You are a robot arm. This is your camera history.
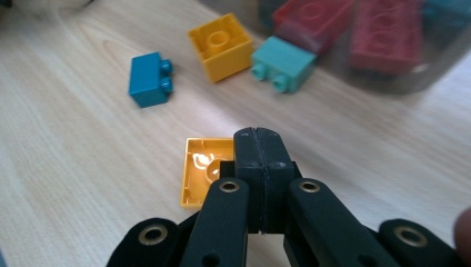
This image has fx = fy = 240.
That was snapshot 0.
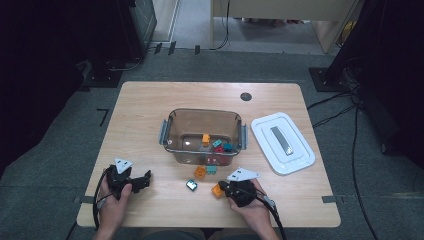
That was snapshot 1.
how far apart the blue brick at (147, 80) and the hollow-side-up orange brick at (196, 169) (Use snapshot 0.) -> 7.3 cm
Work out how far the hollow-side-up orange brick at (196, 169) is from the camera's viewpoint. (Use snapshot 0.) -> 10.8 cm
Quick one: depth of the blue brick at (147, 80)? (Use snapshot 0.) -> 14.8 cm
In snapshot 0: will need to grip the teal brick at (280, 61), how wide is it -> 3.4 cm
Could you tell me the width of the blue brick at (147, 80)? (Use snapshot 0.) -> 2.6 cm
